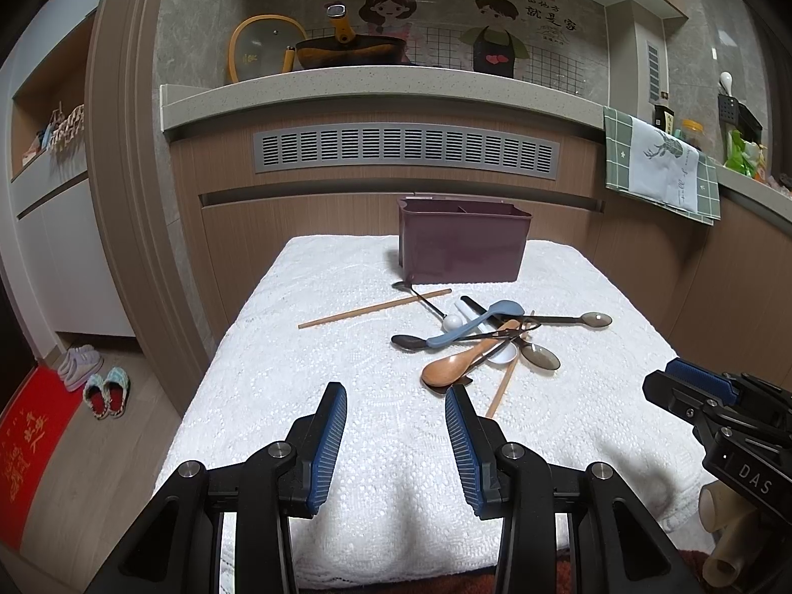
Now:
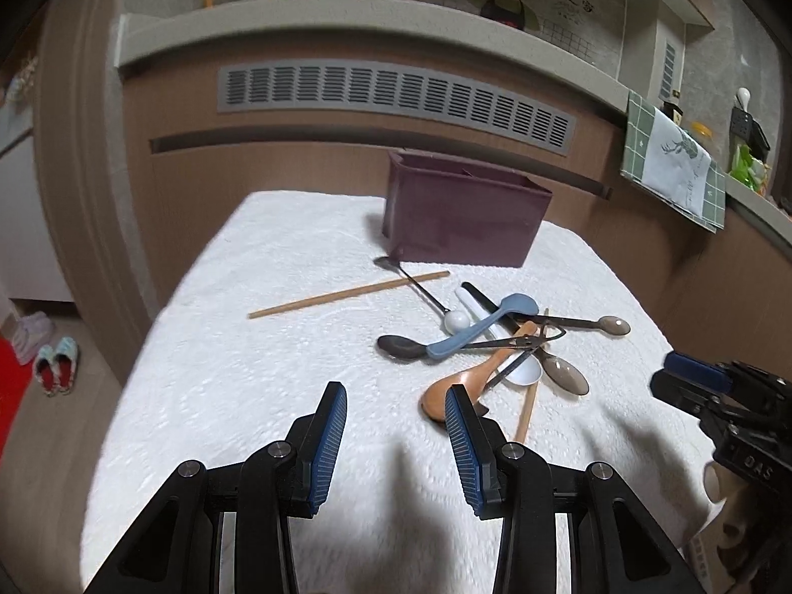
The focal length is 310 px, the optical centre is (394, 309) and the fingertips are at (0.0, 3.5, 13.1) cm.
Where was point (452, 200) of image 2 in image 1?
[449, 233]
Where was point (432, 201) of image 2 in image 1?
[433, 236]
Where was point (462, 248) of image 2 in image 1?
[463, 271]
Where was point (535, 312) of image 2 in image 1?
[520, 313]
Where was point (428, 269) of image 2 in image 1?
[435, 288]
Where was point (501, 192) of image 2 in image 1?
[490, 222]
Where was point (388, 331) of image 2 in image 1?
[401, 332]
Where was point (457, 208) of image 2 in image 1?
[455, 239]
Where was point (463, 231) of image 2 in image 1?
[463, 257]
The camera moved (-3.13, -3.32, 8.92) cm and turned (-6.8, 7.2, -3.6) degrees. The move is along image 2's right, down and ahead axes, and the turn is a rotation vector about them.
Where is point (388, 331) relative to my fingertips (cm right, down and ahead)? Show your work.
Match in image 1: (401, 332)
Lens distortion: small
With the camera's turn undone = (401, 332) rotated by (6.8, -7.2, 3.6) degrees = (362, 294)
Disparity in y = 294 − 331 = -37 px
Pixels from centre = 294 − 309 = -15 px
Depth = (focal length × move down − pixels from centre × move ahead) / disparity = (310 × (-3.32) − (-15) × 8.92) / (-37) = (-1029.2 − (-133.8)) / (-37) = -895.4 / (-37) = 24.2 cm
Right of the camera = (x − centre x) × depth / focal length = (388 − 394) × 24.2 / 310 = -0.5 cm
Down from the camera = (y − centre y) × depth / focal length = (331 − 309) × 24.2 / 310 = 1.7 cm
From the fingertips = (right, down, depth) − fingertips = (-0.5, 1.7, 24.2) − (0.0, 3.5, 13.1) = (-0.5, -1.8, 11.1) cm
If I closed now, would that point be between the fingertips? no
